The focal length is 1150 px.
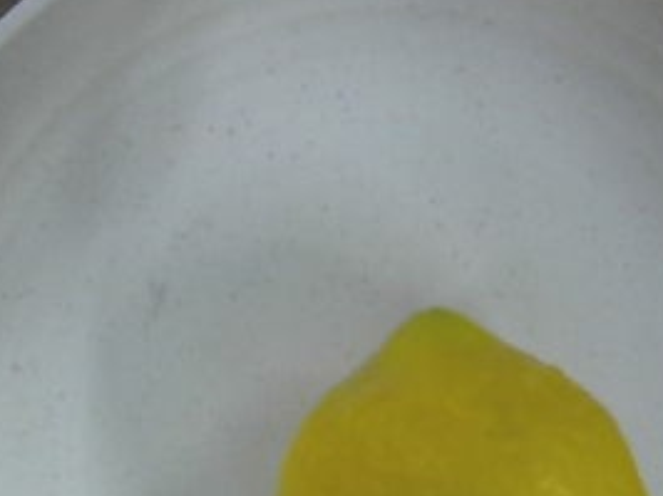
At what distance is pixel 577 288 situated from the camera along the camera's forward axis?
0.214 metres

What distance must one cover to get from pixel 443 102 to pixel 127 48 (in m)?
0.056

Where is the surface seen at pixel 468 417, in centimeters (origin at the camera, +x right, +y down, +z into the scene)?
(1.9, 2.4, 16.3)

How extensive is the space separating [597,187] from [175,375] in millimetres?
84

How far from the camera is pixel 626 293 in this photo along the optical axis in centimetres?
21.5

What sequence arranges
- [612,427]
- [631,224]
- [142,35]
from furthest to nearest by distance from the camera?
[631,224] → [142,35] → [612,427]

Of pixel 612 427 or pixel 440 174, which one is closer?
pixel 612 427

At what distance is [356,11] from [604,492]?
9.2 cm

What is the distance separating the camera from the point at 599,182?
21.2 cm

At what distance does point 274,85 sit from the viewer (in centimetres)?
20.4

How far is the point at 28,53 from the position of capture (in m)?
0.181

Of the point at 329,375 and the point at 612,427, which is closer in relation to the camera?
the point at 612,427

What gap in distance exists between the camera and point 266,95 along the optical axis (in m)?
0.204

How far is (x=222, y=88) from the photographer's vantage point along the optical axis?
203mm

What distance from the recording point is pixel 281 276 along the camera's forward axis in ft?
0.681

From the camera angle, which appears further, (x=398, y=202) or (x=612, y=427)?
(x=398, y=202)

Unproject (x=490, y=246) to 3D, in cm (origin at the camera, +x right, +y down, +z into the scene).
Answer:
(2.9, 0.0, 21.2)

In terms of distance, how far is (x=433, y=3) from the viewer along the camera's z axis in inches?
8.03

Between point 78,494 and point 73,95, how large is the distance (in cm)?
7.2

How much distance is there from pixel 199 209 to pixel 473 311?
0.053 metres

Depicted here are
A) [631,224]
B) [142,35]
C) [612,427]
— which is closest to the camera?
[612,427]

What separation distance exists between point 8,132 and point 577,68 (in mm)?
98

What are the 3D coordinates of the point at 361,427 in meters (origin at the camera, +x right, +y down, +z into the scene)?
(0.004, 0.027, 0.170)
